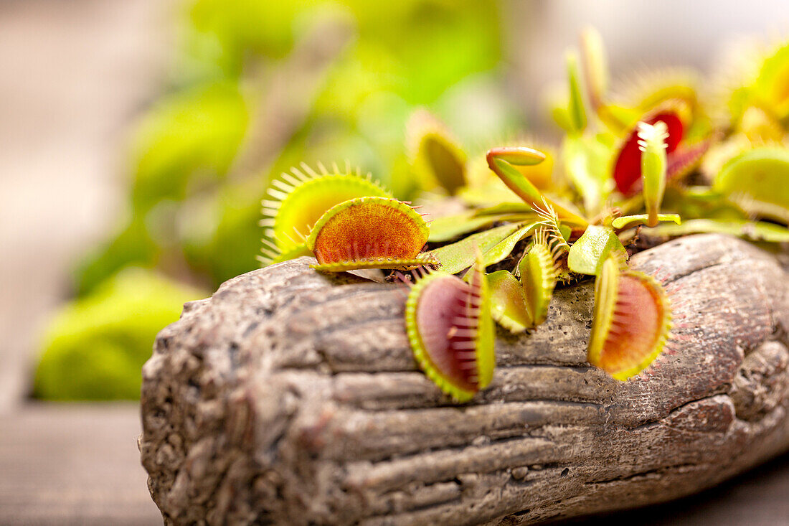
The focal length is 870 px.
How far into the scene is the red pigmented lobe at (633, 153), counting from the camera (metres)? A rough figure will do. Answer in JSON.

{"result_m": 0.18}

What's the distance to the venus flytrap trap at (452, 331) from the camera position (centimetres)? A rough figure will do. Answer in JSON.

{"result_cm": 14}

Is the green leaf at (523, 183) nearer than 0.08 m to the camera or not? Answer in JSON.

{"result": false}

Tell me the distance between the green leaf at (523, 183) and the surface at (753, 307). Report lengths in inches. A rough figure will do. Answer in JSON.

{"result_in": 2}

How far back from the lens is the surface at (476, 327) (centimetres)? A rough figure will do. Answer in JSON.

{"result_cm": 14}

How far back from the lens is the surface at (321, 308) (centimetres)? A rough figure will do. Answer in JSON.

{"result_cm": 14}

